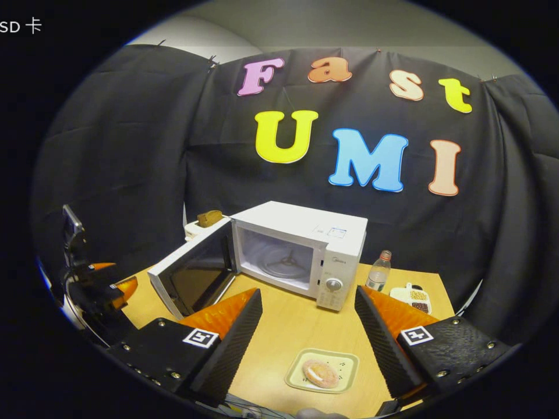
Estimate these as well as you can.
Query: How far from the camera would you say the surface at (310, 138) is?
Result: ~81.7 cm
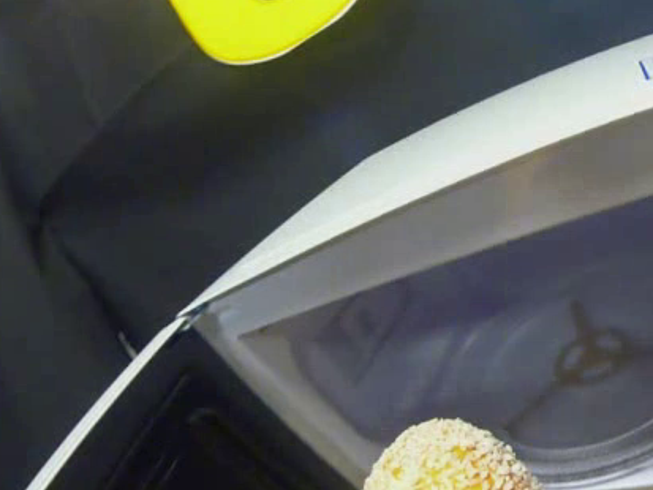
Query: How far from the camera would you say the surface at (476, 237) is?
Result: ~16.7 cm
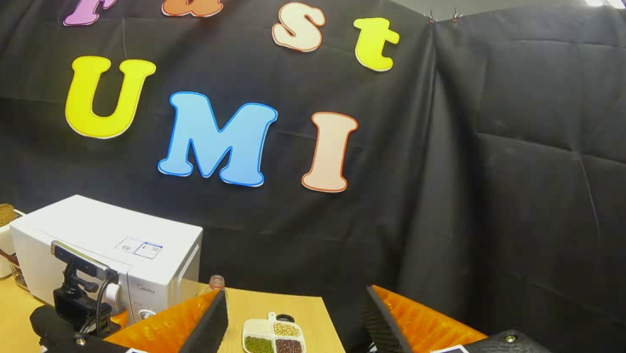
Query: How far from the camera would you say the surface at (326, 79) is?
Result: ~89.5 cm
